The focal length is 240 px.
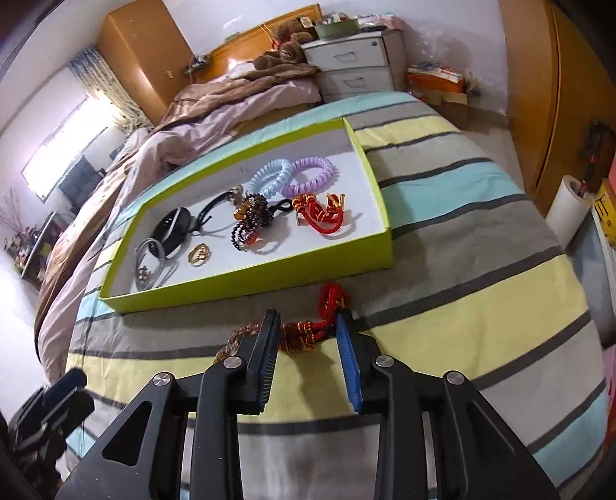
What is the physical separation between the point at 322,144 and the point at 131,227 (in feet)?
0.836

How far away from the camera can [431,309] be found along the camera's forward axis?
11.2cm

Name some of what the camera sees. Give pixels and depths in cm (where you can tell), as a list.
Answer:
- striped tablecloth (481,277): 10.8 cm
- lime-green tray (270,277): 13.6 cm
- red-and-gold knotted bracelet (308,331)

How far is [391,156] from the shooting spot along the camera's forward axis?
19.1 centimetres

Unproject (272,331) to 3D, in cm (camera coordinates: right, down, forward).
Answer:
(-1.5, 3.3, 10.3)

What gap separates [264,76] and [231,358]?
1326 mm

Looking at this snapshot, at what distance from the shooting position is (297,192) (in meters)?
0.192

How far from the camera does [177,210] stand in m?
0.241

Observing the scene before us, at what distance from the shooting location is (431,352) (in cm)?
10.0

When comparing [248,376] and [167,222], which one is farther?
[167,222]

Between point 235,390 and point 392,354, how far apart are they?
0.078 metres

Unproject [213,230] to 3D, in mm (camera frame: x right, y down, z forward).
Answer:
(-88, -26, 212)

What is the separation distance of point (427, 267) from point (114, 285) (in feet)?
0.987

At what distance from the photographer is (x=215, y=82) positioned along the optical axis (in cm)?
134.1

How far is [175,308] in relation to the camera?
0.175 meters

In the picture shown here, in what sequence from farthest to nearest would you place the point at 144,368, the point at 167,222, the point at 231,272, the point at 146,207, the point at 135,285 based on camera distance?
1. the point at 146,207
2. the point at 167,222
3. the point at 135,285
4. the point at 144,368
5. the point at 231,272

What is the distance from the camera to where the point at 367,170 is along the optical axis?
0.144 meters
